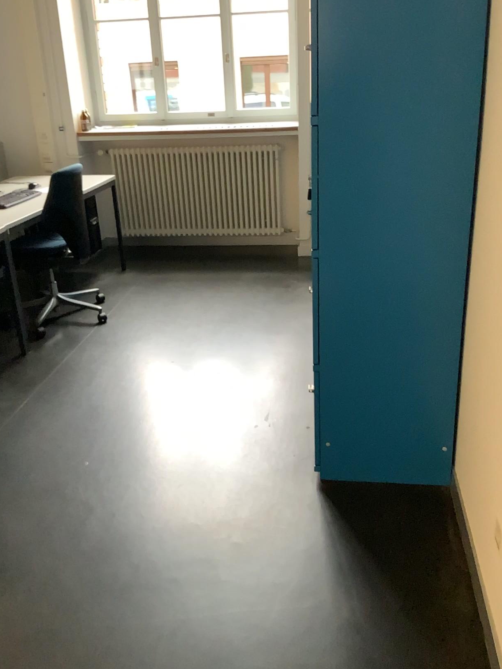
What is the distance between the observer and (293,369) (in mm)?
3422

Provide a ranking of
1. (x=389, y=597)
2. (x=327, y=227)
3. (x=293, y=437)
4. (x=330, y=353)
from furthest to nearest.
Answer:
(x=293, y=437) → (x=330, y=353) → (x=327, y=227) → (x=389, y=597)

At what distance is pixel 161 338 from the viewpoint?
3.85 m

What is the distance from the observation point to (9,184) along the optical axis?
15.1 ft

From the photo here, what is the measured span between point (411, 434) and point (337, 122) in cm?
113

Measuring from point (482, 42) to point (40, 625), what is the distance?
6.87ft

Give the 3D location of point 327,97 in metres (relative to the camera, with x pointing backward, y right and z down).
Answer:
(-1.96, 0.23, -0.71)

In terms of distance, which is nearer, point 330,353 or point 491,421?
point 491,421

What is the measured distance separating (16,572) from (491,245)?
5.73 feet

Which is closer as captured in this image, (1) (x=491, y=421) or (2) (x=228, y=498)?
(1) (x=491, y=421)

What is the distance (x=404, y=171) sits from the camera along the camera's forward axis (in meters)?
2.02

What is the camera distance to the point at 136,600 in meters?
1.99

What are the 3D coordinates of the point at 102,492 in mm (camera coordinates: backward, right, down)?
(-2494, -555, 591)

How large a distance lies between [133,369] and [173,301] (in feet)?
3.34

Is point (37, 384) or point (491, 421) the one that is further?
point (37, 384)

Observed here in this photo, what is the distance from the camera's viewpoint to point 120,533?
2.27 m

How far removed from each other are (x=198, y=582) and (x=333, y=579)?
16.3 inches

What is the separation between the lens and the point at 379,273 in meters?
2.16

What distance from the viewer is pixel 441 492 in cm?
241

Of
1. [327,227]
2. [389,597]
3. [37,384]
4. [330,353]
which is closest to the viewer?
[389,597]

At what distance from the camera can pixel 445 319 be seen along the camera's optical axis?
7.21 ft

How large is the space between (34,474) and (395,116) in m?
1.89

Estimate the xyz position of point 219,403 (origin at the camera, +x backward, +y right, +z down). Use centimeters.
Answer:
(-311, -15, 32)
